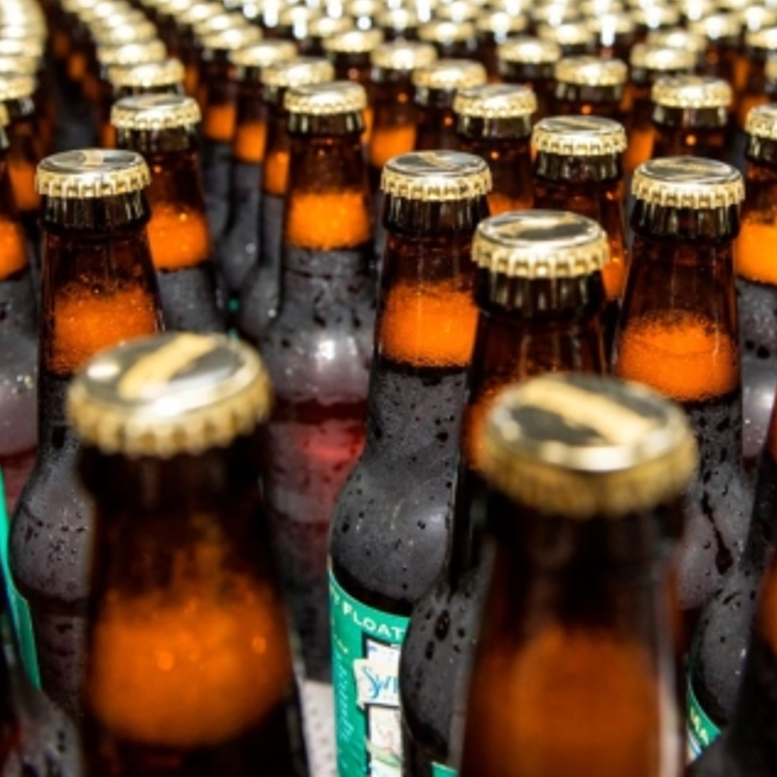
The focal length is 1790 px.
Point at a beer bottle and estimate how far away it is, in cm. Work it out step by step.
Pixel: (320, 347)
Edge pixels: (311, 677), (335, 82)
Size in the image = √((335 − 311)² + (677 − 82)²) = 595 px
Actual size ≈ 21.0 cm
Distance = focal length × actual size / size in the image = 1790 × 21.0 / 595 = 63.2 cm
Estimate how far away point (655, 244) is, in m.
0.511
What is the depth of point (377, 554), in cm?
54.3
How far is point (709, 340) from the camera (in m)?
0.511
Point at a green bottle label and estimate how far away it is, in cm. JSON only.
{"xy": [1, 544], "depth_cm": 61.4}
